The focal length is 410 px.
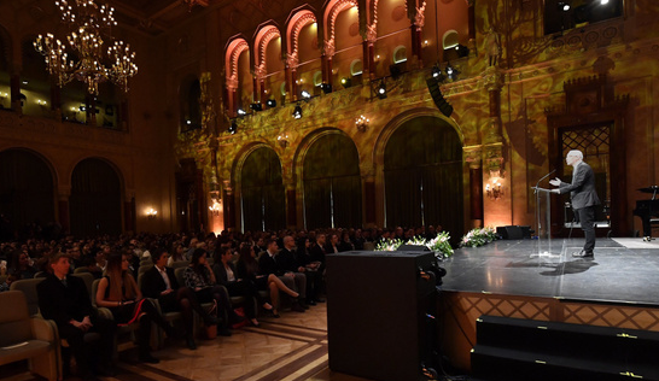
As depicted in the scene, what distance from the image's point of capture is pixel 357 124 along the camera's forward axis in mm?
14166

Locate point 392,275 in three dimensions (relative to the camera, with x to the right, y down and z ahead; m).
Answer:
(0.51, 0.71, 3.46)

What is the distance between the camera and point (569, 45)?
11237 mm

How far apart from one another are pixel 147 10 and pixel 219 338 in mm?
18350

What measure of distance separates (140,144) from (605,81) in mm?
17815

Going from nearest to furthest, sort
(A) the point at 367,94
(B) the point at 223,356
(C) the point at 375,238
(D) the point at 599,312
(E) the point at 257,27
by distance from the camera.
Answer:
(D) the point at 599,312, (B) the point at 223,356, (C) the point at 375,238, (A) the point at 367,94, (E) the point at 257,27

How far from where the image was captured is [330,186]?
15.4m

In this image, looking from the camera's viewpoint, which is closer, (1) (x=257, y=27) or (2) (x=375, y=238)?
(2) (x=375, y=238)

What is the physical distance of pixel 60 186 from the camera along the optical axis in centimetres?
1545

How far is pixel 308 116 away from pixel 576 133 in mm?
8378

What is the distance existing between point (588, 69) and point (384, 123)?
5566mm

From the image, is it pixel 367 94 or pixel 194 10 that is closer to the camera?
pixel 367 94

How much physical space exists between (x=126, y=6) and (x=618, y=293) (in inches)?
801

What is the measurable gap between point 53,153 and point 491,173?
16118mm

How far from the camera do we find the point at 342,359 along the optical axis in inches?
146

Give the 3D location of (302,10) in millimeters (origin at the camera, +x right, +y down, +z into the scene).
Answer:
(-1104, -7084, 15758)

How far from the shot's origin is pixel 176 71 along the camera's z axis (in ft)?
63.6

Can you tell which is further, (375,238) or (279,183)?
(279,183)

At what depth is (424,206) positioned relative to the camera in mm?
13699

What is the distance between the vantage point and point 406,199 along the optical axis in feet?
46.0

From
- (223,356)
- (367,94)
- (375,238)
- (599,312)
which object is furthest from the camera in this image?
(367,94)

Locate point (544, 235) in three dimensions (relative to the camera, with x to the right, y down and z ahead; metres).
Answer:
(5.45, 1.15, 11.08)

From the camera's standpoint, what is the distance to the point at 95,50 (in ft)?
29.8
